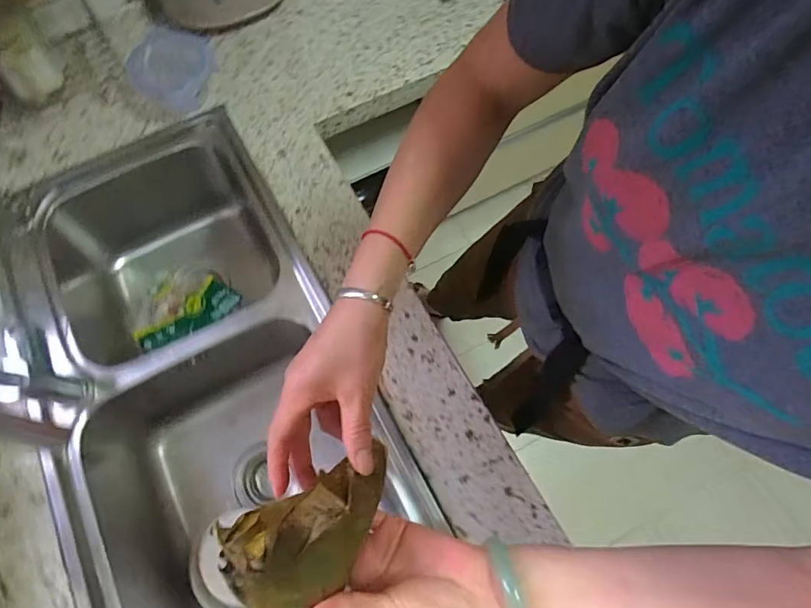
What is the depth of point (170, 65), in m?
0.728
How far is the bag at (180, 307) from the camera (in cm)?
82.2
